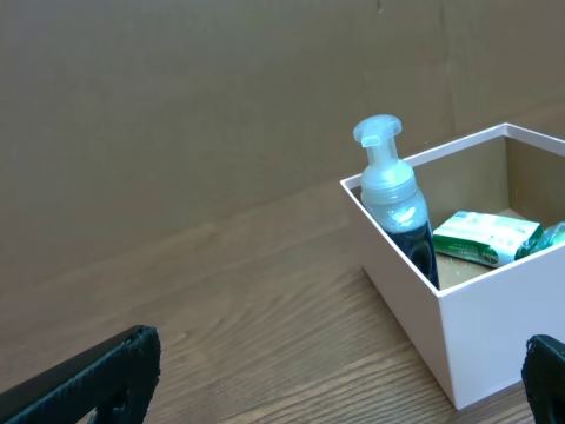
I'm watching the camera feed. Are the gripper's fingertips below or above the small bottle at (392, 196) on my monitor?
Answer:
below
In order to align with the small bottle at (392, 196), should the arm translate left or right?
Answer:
right
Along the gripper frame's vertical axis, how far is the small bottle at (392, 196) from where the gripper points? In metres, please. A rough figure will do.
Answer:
down 0.04 metres
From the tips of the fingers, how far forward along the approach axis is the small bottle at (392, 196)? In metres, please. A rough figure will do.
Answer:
0.19 metres
